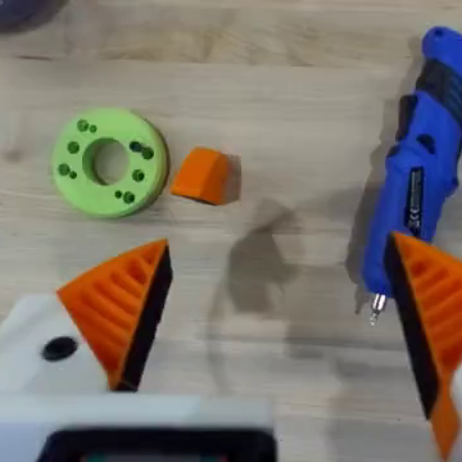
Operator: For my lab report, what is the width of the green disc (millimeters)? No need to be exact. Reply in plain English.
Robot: The width of the green disc is 92mm.
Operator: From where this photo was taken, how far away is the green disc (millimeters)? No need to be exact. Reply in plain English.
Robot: Measured from the camera, the green disc is 372mm away.
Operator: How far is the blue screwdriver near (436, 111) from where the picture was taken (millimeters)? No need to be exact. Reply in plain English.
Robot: As far as I can tell, the blue screwdriver near (436, 111) is 339mm from the camera.
